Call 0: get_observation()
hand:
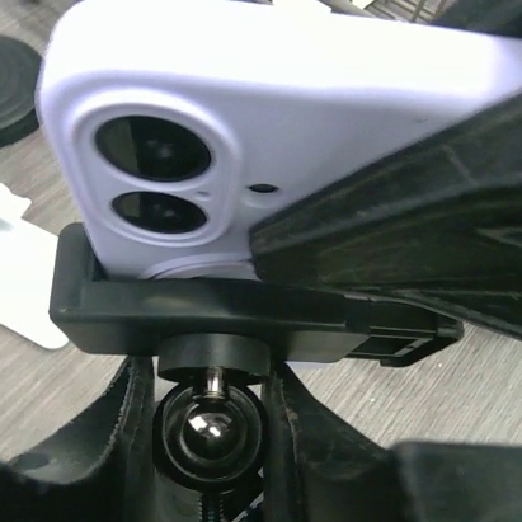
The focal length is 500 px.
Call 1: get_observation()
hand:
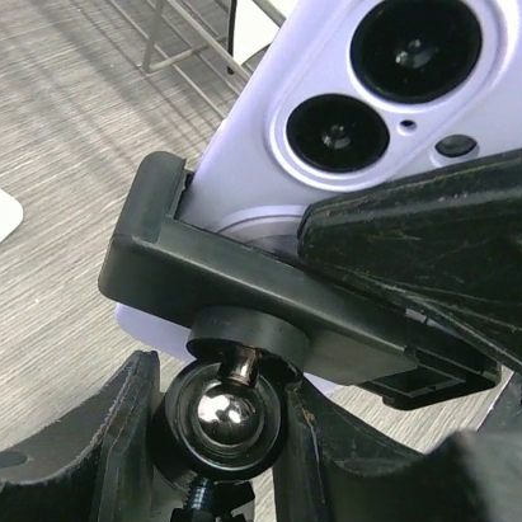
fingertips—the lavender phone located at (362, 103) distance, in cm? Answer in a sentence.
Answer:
I'd put it at 9.4 cm.
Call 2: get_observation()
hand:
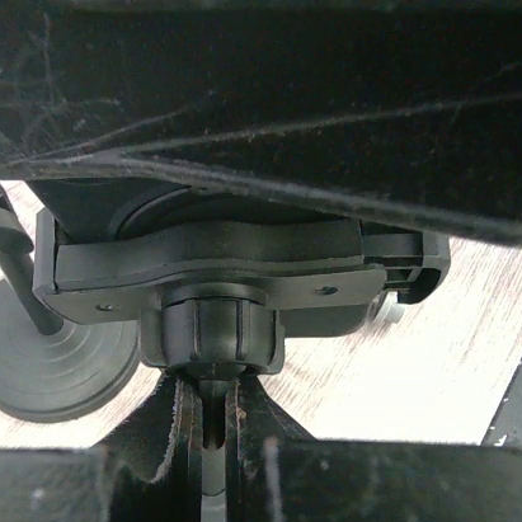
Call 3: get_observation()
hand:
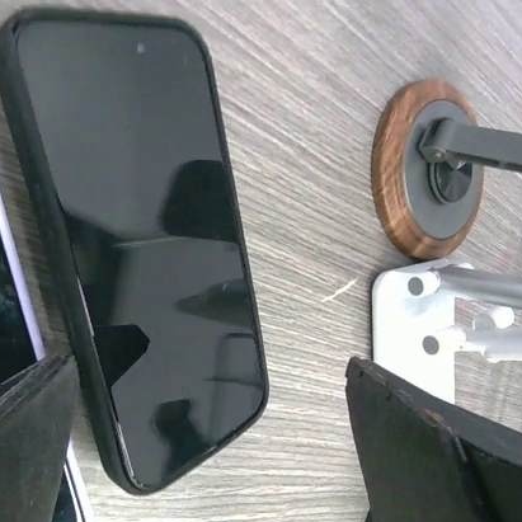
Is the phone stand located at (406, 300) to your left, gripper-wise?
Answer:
no
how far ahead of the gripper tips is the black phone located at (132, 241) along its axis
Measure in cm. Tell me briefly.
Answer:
Around 3.6 cm to go.
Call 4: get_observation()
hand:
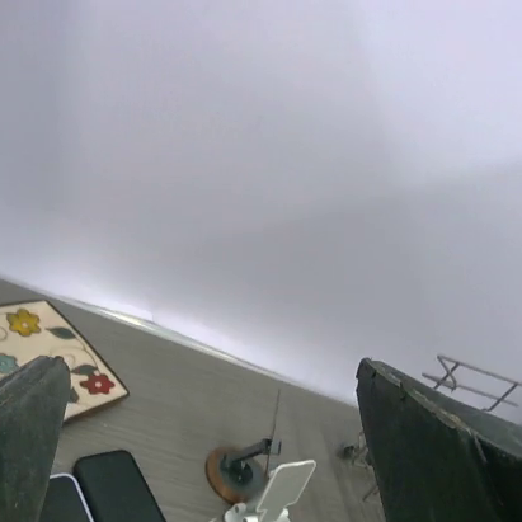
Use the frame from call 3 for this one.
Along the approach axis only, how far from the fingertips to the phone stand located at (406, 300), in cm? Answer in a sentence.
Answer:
I'd say 7.8 cm.
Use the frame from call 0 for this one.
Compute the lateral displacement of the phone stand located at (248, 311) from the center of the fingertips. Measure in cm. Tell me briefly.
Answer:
0.8 cm right or so.
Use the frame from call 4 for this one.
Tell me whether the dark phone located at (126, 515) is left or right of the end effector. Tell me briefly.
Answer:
Left, judging by the image.
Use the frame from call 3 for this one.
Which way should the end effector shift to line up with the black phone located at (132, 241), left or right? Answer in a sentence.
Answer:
For the black phone located at (132, 241), it's left.
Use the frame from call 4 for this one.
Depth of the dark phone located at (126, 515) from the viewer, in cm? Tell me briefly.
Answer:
About 52.8 cm from the camera.
